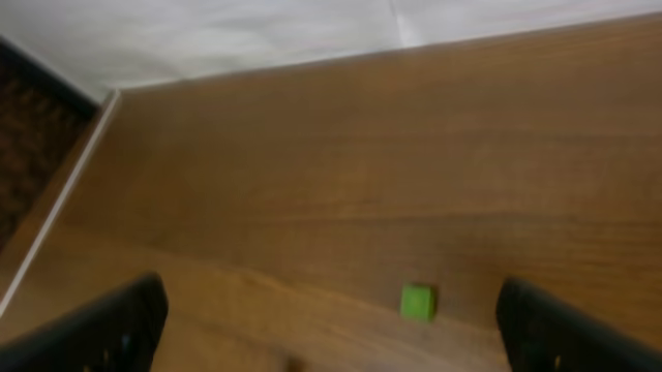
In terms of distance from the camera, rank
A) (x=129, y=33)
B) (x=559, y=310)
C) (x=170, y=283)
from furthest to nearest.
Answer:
(x=129, y=33) → (x=170, y=283) → (x=559, y=310)

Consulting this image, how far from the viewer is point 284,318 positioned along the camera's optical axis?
389 mm

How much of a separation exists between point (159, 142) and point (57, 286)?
12.21 inches

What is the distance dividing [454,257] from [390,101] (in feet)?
0.758

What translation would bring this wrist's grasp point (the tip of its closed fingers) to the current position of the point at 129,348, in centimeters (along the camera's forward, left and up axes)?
(-1.4, 5.1, -1.0)

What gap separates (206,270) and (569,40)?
543mm

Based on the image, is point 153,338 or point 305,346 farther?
point 305,346

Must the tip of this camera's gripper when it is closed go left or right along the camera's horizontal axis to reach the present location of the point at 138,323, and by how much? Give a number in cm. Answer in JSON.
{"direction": "left", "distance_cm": 4.9}

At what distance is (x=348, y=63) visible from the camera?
0.536 metres

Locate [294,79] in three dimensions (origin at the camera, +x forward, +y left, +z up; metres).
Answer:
(0.574, 0.059, 0.188)

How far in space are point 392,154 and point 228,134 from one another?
301 mm

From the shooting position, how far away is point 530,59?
1.335 ft

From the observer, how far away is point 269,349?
0.380 m

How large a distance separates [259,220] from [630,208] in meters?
0.404

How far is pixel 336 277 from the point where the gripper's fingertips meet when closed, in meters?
0.294

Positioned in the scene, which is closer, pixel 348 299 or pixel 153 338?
pixel 153 338

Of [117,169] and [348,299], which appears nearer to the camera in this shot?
[348,299]

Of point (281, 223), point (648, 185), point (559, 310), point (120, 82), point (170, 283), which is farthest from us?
point (120, 82)

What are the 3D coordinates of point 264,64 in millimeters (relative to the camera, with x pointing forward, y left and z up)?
(634, 122, 235)

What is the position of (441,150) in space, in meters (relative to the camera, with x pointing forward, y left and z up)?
(0.403, -0.133, 0.047)

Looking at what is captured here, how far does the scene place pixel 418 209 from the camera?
0.382m

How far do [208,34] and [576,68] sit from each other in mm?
569

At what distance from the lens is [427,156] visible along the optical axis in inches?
15.98

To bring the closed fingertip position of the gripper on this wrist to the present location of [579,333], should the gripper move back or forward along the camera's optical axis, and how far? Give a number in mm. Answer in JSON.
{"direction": "back", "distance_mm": 30}

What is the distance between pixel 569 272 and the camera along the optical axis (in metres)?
0.298

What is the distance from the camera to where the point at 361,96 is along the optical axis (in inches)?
19.45

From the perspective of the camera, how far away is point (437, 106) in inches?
16.99
